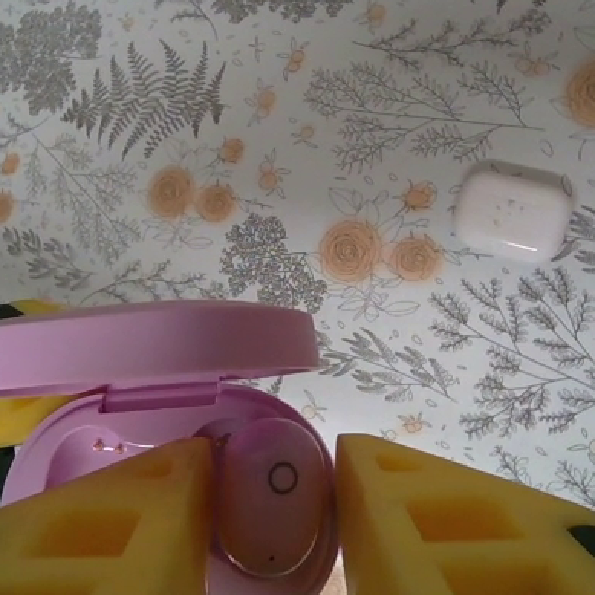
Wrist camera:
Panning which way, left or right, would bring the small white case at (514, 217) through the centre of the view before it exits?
Right.
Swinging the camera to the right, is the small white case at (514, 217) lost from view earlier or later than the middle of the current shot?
Later.
